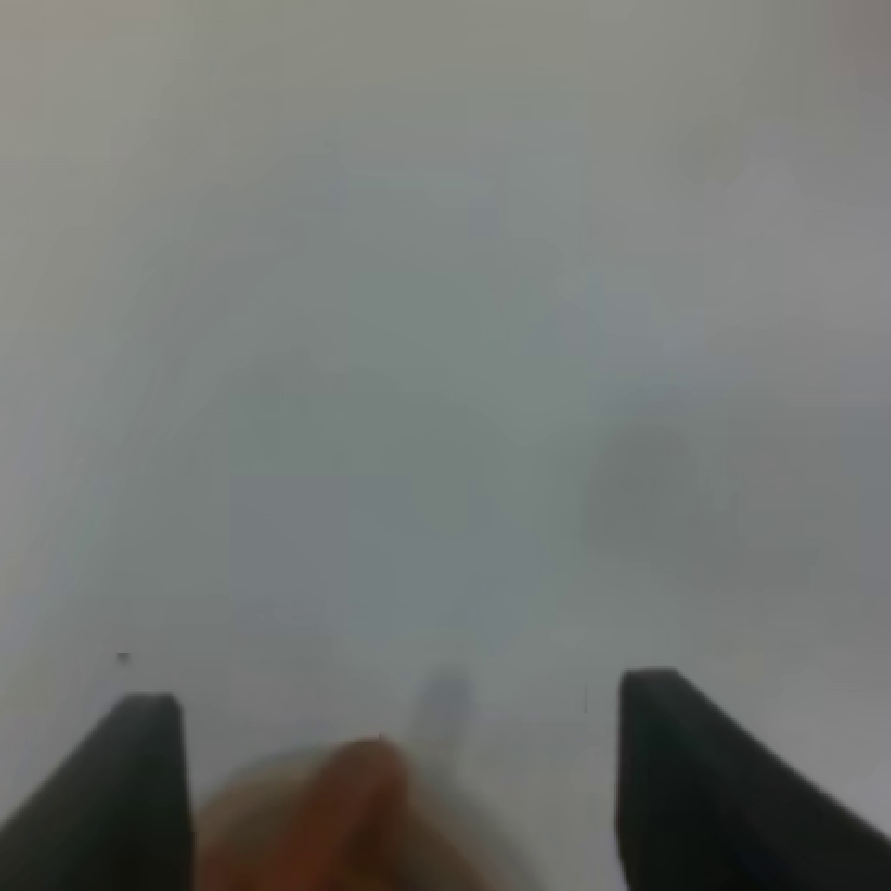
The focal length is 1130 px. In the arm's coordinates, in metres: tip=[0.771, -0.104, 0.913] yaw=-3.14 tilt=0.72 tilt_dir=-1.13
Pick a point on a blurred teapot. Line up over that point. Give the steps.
Blurred teapot: pixel (349, 826)
Spot straight below the gripper: (571, 726)
Offset right in the picture ≈ -0.054 m
Offset up in the picture ≈ -0.023 m
Picture right, in the arm's axes = (cos(yaw), sin(yaw)) = (cos(-3.14), sin(-3.14)) = (-1.000, -0.002)
Picture up, in the arm's axes = (-sin(yaw), cos(yaw)) = (0.002, -1.000)
Move = offset right * picture right + offset up * picture up = -0.054 * (-1.000, -0.002) + (-0.023) * (0.002, -1.000) = (0.054, 0.023) m
Goal = tip + move = (0.771, -0.104) + (0.054, 0.023) = (0.825, -0.081) m
Length of the move = sqrt(0.054^2 + 0.023^2) = 0.059 m
Lined up to begin with (within 0.02 m)? 0.059 >= 0.02, so no
